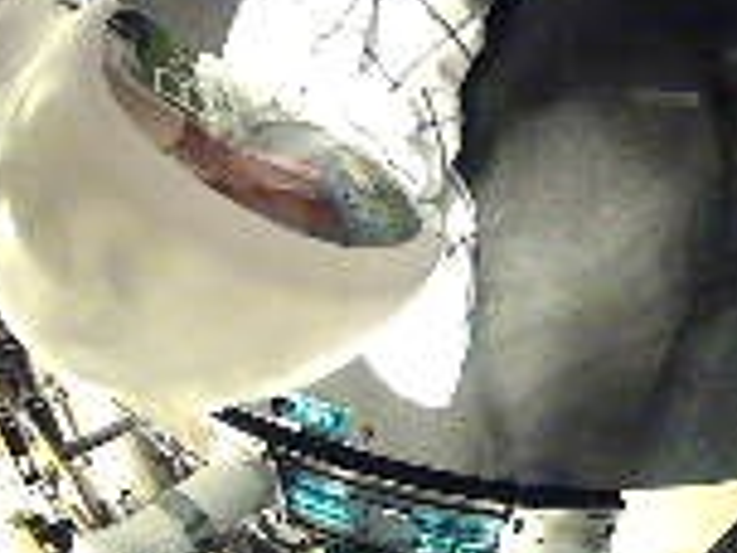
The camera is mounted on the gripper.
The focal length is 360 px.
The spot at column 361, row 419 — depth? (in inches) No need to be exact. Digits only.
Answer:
14
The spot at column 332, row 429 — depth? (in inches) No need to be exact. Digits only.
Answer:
15
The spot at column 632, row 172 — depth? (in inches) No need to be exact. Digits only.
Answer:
8
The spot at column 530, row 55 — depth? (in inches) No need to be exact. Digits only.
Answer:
8
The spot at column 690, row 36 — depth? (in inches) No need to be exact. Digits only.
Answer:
6
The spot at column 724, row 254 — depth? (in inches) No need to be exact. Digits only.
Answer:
7
